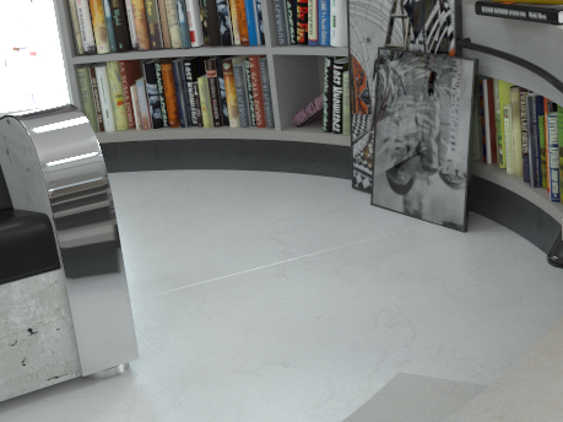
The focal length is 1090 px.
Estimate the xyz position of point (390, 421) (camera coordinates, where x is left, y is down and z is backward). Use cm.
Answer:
(-20, 39, -199)

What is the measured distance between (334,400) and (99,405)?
0.56 meters

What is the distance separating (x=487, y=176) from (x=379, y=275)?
584mm

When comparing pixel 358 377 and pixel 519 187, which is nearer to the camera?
pixel 358 377

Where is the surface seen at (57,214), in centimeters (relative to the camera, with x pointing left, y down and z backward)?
(52, 1, -255)

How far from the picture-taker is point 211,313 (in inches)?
120

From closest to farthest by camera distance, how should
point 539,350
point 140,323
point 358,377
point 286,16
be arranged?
point 539,350 → point 358,377 → point 140,323 → point 286,16

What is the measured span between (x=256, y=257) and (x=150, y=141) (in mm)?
1328

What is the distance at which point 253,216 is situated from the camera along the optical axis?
12.7 ft

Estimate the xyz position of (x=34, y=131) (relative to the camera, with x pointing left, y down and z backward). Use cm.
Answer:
(58, -19, -257)

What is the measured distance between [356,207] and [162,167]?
1.13 metres

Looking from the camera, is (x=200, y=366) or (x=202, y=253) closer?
(x=200, y=366)

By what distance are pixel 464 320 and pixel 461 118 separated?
2.77 ft

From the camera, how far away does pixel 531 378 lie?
1.72 metres

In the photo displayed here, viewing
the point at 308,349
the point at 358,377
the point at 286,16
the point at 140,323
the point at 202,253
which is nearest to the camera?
the point at 358,377

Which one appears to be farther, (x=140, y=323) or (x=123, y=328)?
(x=140, y=323)

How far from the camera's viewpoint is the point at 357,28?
386 cm

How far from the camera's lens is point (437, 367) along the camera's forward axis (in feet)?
8.43

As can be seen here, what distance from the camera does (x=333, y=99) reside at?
13.7 ft

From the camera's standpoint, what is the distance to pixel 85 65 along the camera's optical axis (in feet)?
15.5

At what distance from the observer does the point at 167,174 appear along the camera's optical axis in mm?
4567

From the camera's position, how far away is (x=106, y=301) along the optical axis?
104 inches

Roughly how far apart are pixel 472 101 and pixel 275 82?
1.12 metres
